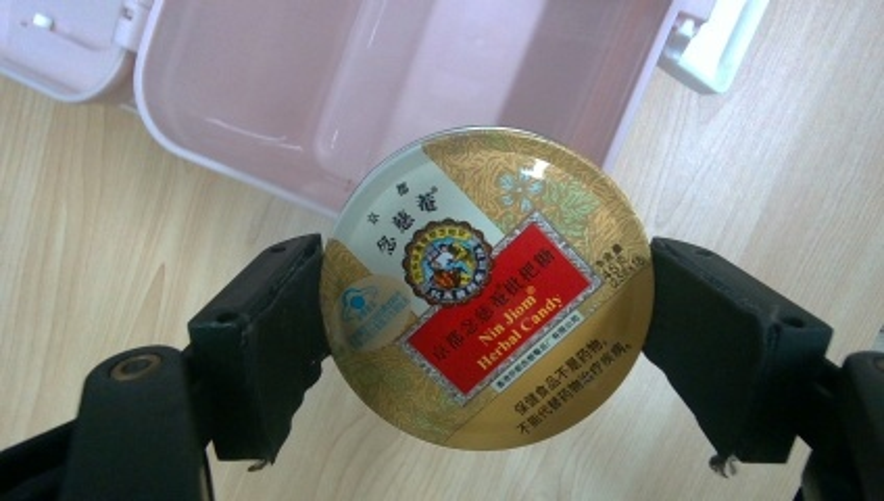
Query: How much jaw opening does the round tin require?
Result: It measures about 6.5 cm.
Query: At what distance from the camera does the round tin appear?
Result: That's 8.7 cm.
